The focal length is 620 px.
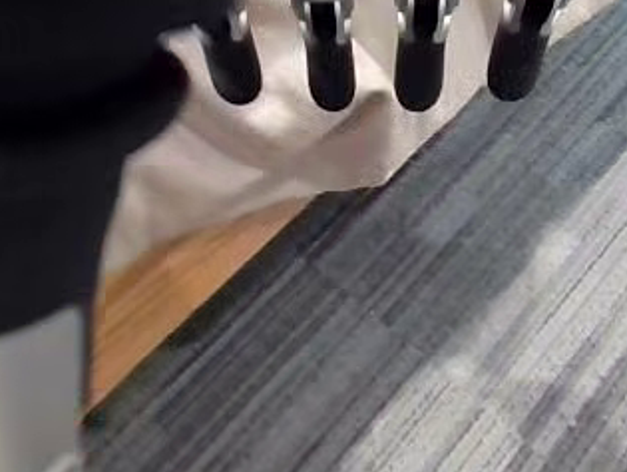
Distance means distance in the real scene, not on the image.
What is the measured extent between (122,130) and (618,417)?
602mm

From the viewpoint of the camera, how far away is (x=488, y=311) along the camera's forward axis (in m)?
0.63

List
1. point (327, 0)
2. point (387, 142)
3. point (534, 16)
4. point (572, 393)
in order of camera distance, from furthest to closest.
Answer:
1. point (572, 393)
2. point (387, 142)
3. point (327, 0)
4. point (534, 16)

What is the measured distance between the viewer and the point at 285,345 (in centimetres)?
65.4

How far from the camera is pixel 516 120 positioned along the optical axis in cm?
73.4

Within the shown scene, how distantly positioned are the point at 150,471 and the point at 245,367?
0.13 m

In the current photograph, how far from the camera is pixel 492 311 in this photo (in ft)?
2.06

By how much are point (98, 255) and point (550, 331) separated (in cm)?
59.4

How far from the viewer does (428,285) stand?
65.5 cm

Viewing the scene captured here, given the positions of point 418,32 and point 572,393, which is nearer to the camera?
point 418,32

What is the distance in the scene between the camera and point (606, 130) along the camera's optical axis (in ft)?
2.30

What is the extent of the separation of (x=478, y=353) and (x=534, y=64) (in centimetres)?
48.8

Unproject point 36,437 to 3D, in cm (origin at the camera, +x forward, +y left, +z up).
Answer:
(8.7, 3.5, -2.6)

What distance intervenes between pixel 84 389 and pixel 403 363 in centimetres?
55.4

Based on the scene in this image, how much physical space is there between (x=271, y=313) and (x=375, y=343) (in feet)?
0.38

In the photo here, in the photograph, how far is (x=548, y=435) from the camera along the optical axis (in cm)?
56.2

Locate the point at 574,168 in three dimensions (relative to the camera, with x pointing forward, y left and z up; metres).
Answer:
(0.686, -0.302, 0.079)

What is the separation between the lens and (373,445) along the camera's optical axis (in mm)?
591

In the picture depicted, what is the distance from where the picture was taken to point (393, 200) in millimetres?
714

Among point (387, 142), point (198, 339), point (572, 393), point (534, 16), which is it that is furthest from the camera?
point (198, 339)

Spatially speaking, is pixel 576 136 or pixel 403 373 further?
pixel 576 136

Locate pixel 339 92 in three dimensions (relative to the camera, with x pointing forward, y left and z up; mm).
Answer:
(209, -9, 48)

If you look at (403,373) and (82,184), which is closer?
(82,184)
